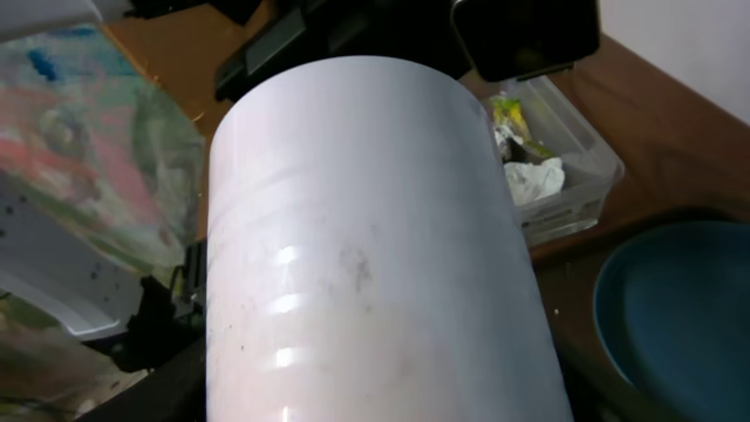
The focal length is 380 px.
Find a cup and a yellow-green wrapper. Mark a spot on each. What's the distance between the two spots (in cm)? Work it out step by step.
Cup: at (365, 235), depth: about 7.1 cm
Yellow-green wrapper: at (513, 117), depth: about 57.6 cm
Gap across the image: about 26.1 cm
Depth gap = 57.6 - 7.1 = 50.5 cm
Distance = sqrt(gap across the image^2 + depth gap^2) = sqrt(26.1^2 + 50.5^2) = 56.8 cm
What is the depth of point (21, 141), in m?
0.851
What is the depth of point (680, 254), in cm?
37.6
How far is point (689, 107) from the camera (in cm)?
50.1
